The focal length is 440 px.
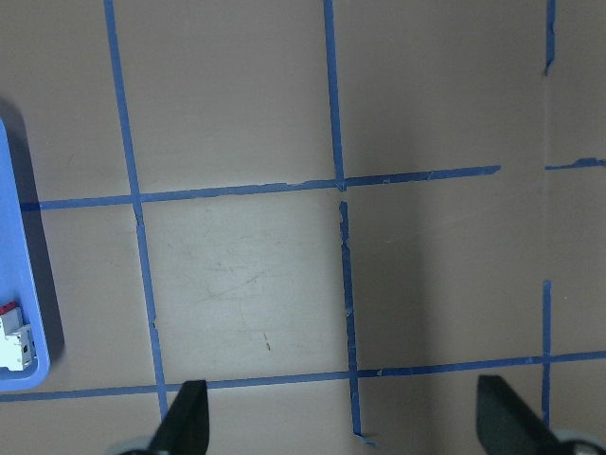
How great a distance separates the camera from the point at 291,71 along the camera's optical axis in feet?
1.610

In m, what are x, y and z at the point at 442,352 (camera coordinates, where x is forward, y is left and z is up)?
(0.542, -0.169, -0.152)

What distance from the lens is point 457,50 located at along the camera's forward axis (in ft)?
1.599

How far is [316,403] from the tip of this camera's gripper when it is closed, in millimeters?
424

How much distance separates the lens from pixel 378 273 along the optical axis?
1.729 ft

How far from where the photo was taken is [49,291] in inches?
20.85

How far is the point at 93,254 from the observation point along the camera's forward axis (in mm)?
523

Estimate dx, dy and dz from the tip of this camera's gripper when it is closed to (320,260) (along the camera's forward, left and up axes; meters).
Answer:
(0.364, -0.005, 0.021)

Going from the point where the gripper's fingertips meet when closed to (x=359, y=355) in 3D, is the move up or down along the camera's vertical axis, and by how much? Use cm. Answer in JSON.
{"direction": "down", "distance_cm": 9.9}

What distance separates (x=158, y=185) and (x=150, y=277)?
0.111 meters

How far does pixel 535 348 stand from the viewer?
542 millimetres

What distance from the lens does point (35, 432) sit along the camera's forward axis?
559 millimetres

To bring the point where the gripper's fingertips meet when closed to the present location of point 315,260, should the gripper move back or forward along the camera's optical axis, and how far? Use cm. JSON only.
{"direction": "forward", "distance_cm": 36.4}

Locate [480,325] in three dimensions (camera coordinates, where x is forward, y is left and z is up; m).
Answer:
(0.537, -0.214, -0.118)

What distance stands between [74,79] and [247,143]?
0.676ft

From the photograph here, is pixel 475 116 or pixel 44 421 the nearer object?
pixel 475 116

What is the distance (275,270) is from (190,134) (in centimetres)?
18.6

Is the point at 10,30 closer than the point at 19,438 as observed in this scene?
Yes

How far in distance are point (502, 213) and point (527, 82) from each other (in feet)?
0.489

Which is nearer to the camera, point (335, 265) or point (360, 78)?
point (360, 78)

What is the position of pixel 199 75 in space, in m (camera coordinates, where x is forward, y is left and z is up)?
(0.492, 0.119, 0.172)

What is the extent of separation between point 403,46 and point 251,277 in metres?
0.315

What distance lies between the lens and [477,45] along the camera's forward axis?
48.6 cm

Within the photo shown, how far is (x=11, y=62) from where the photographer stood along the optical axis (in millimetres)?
489

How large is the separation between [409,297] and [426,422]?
0.167 metres
